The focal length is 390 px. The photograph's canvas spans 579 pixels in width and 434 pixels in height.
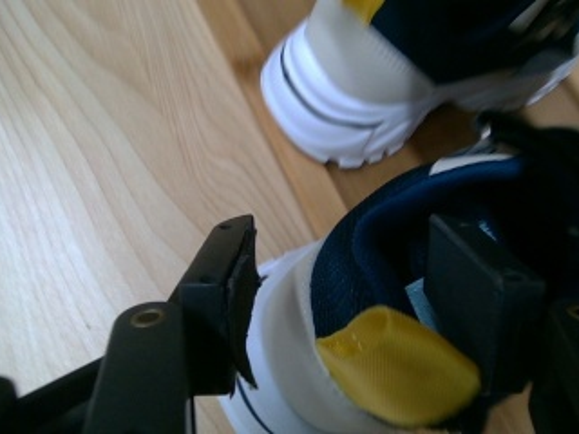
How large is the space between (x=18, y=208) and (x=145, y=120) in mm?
73

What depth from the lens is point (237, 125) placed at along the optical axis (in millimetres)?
219

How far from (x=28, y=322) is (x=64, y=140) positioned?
0.090 metres

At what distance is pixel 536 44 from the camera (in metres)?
0.162

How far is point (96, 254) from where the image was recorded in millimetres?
189

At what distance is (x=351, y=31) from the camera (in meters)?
0.157

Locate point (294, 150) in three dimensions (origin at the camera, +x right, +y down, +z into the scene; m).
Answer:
(0.003, -0.035, 0.209)

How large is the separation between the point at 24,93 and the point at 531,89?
27.0cm

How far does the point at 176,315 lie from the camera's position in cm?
6.7

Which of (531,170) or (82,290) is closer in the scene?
(531,170)

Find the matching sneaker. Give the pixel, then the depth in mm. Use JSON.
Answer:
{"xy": [397, 82], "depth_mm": 167}

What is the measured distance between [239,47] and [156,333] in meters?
0.197

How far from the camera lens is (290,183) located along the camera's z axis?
0.701 feet

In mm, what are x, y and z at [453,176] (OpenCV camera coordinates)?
(47, -12, 109)

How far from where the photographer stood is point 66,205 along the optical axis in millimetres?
194

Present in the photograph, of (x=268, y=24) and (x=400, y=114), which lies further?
(x=268, y=24)

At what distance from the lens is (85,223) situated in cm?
19.3

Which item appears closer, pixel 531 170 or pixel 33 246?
pixel 531 170
